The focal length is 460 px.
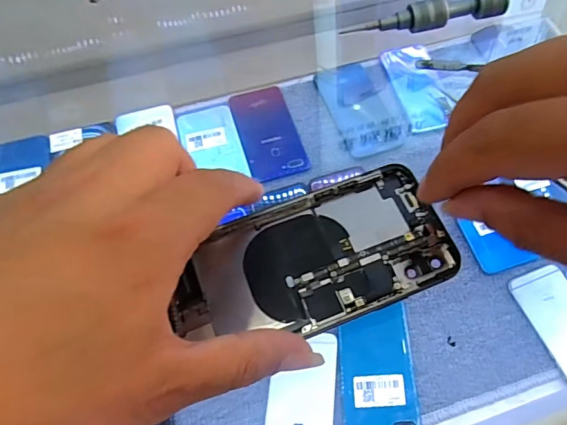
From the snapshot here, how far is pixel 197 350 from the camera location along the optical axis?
0.168m

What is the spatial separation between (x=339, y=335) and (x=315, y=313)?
28.0 centimetres

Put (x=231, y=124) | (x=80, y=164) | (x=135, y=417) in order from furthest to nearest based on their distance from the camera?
1. (x=231, y=124)
2. (x=80, y=164)
3. (x=135, y=417)

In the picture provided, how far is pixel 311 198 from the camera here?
0.238m

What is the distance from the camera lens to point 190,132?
64.4 cm

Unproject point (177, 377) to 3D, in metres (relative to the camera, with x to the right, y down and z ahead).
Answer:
(-0.036, 0.058, 0.161)

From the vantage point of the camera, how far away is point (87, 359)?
0.140 metres

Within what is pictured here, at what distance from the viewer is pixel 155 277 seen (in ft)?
0.519

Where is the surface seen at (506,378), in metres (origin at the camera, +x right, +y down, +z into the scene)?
(0.229, 0.171, 0.428)

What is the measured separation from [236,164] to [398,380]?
329 millimetres

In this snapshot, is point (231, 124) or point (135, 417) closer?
point (135, 417)

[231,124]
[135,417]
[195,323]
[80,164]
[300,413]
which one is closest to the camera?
[135,417]

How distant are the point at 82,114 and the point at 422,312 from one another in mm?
522

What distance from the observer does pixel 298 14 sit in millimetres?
794

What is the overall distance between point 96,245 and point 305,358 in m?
0.091

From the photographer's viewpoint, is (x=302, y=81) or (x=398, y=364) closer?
(x=398, y=364)

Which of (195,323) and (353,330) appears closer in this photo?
(195,323)

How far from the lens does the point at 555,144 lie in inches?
5.35

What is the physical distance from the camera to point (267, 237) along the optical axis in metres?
0.234

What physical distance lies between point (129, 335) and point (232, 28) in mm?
734

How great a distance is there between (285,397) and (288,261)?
269 millimetres

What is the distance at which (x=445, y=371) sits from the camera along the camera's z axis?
44.0 cm

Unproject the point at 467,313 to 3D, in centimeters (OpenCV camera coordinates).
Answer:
(20.2, 11.1, 47.1)
